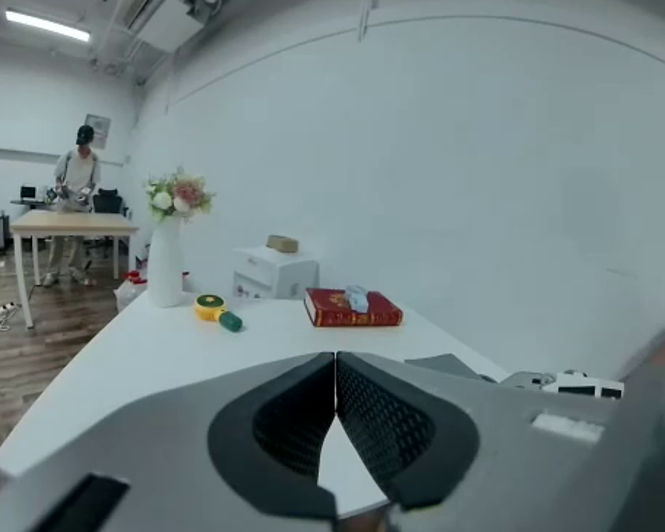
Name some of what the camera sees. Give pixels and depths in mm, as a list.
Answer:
- white vase (164,257): 497 mm

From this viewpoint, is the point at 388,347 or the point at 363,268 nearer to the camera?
the point at 388,347

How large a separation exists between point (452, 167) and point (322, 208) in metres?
0.634

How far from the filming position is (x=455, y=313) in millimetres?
828

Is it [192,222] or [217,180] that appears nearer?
[217,180]

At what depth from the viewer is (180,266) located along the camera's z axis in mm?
550

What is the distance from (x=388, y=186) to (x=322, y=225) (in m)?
0.382

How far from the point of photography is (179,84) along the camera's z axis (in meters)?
1.976

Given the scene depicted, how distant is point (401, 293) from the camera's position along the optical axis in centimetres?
93.5

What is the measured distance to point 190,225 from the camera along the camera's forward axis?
181.1 cm

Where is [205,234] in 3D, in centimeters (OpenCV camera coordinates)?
(-105.8, -24.3, 167.9)

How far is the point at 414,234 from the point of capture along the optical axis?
2.878 feet

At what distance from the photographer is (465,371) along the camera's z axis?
44.3 cm

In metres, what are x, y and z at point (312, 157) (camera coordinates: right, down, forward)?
(-0.112, -0.580, 1.086)

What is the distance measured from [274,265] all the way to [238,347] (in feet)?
1.551

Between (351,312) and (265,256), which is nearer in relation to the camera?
(351,312)

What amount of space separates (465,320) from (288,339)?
27.66 inches

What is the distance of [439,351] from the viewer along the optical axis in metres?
0.552
